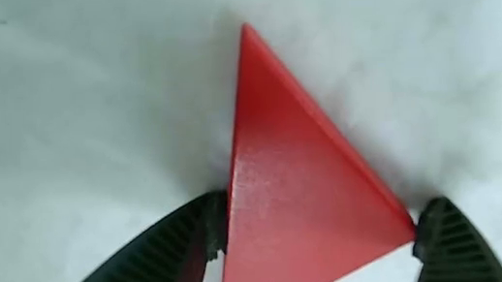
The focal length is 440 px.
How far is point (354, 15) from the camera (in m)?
0.096
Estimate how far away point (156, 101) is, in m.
0.111
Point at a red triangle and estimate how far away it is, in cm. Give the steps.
Location: (314, 215)
Edges: (231, 181), (391, 193)
Apparent size = sqrt((391 - 231)^2 + (193 - 181)^2) = 160 px
Physical size: about 4.3 cm
Depth = focal length * physical size / apparent size = 440 * 4.3 / 160 = 11.8 cm
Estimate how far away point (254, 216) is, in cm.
12.0
